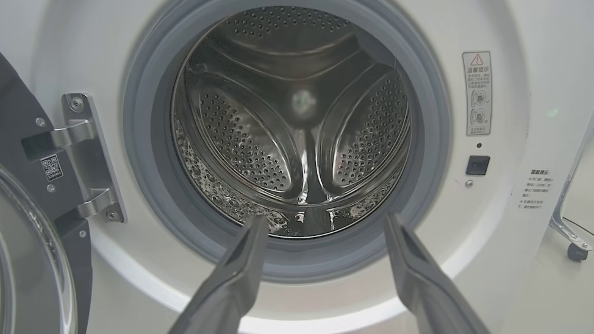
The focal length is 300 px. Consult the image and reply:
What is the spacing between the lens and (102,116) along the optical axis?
306 millimetres

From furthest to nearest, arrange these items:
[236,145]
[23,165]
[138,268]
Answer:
[236,145]
[138,268]
[23,165]

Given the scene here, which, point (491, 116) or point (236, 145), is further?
point (236, 145)

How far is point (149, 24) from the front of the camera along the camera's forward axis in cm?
27.9

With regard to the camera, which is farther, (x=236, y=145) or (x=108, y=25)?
(x=236, y=145)

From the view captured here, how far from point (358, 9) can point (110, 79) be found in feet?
0.771

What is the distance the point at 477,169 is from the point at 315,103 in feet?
1.255

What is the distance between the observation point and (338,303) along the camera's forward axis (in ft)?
1.238

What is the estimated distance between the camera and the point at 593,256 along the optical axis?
833mm

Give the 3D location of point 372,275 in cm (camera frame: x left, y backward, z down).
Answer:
(-9.5, -35.6, 13.6)

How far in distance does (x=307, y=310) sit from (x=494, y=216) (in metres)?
0.260

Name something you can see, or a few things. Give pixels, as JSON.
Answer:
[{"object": "perforated steel drum", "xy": [296, 121]}]

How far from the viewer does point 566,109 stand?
26.7 cm

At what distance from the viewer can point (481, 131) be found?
29.1 centimetres

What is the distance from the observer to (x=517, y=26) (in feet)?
0.806

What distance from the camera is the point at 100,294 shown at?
371 millimetres

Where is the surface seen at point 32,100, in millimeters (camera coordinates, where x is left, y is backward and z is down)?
(214, -254, -54)

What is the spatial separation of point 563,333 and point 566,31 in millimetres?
734
